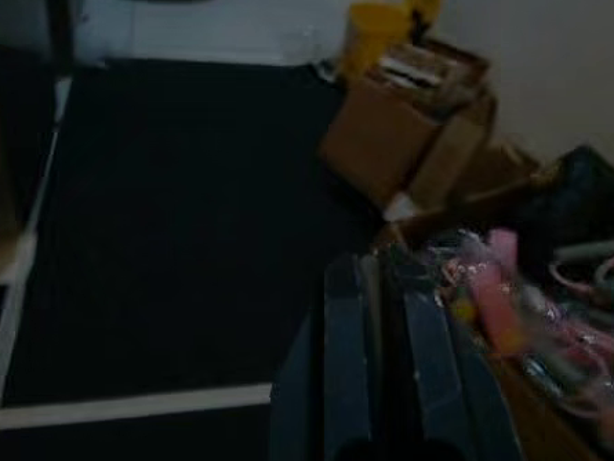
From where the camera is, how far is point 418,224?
865 millimetres

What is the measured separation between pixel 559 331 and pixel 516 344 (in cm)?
7.4

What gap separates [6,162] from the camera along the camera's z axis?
0.971 meters

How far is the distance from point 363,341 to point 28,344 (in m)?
0.974

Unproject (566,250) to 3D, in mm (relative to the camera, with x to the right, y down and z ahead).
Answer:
(387, 29, 828)

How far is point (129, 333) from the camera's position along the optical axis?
0.965 meters

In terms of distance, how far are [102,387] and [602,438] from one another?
0.698 meters

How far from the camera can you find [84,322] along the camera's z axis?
96.9cm

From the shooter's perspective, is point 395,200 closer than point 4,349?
No

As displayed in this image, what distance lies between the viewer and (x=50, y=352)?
0.920m

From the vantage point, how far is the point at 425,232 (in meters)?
0.880

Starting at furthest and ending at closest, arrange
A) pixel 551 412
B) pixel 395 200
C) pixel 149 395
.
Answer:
pixel 395 200 → pixel 149 395 → pixel 551 412

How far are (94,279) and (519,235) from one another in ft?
2.440

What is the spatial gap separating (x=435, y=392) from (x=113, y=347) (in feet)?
3.102

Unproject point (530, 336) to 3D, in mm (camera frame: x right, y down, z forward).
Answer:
(288, 135, 722)

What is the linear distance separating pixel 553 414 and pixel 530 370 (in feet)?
0.194

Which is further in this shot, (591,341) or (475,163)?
(475,163)

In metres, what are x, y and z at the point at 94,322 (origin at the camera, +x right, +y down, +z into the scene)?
(-0.357, 0.153, 0.971)

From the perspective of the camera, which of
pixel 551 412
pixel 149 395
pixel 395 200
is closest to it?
pixel 551 412

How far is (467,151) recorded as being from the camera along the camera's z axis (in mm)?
1086

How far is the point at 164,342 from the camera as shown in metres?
0.960

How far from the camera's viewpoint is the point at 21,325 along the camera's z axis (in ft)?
3.110
